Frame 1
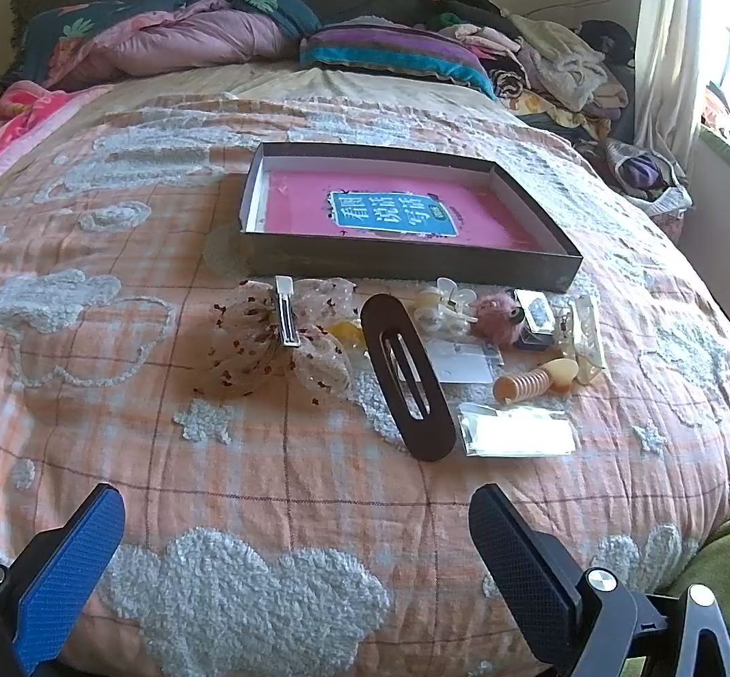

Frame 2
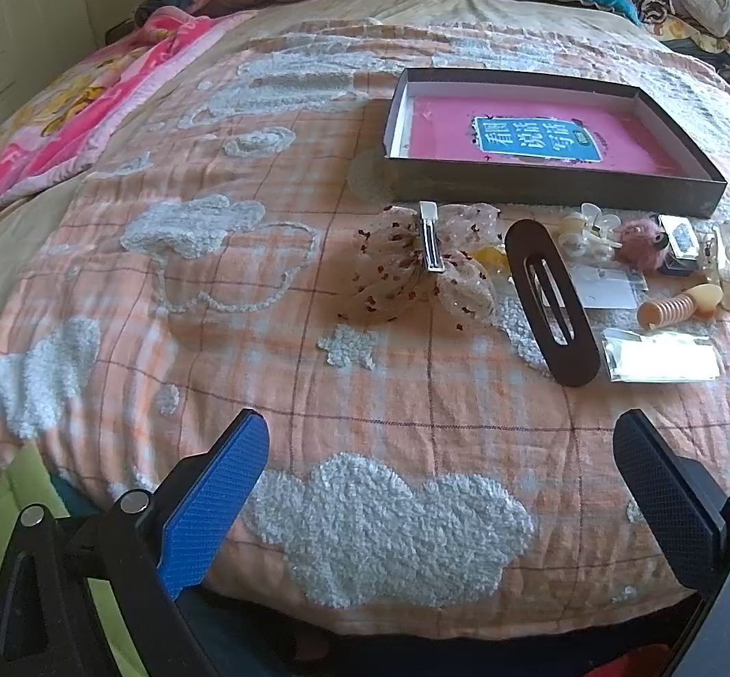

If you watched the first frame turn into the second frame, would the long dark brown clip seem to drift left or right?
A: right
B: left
A
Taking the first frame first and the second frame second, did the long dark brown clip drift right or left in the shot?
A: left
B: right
B
